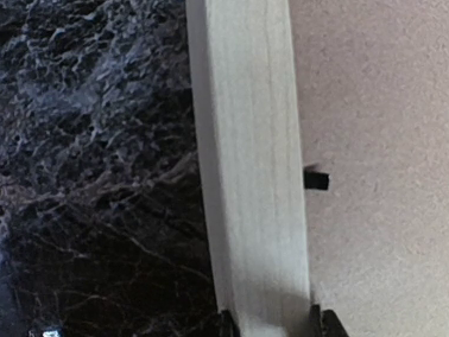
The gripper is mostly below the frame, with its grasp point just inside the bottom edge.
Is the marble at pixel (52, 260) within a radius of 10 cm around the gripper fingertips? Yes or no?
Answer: Yes.
